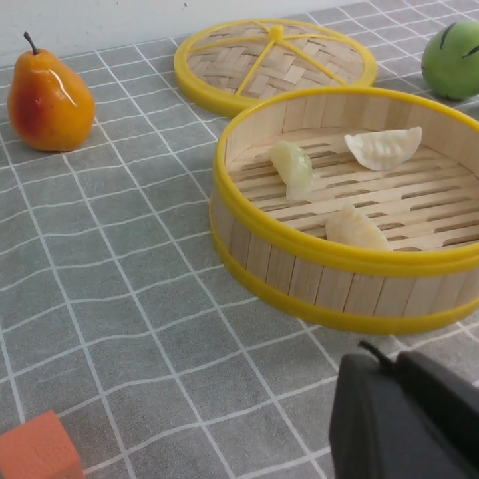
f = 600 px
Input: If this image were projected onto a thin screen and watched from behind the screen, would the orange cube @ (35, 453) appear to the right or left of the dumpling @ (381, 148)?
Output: right
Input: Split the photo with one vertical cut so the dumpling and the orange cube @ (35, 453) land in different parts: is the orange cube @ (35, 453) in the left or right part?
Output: left
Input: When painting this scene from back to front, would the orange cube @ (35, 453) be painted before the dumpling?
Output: no
